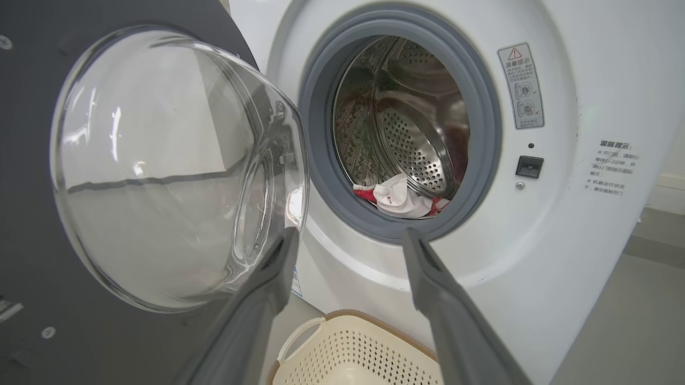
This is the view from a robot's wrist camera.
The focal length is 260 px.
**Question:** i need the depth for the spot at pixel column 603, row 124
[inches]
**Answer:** 8 inches

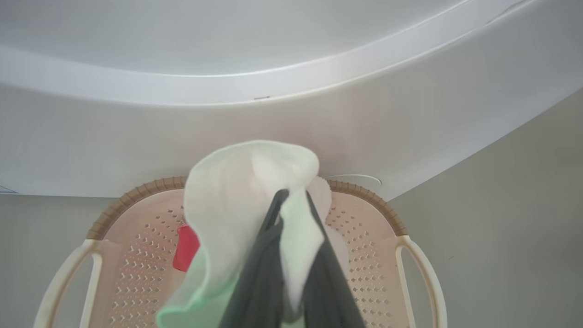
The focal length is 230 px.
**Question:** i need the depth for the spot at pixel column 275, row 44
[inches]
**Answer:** 6 inches

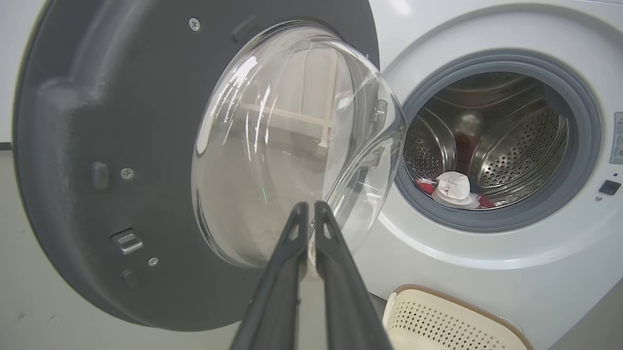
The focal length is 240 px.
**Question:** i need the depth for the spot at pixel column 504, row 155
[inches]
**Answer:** 28 inches

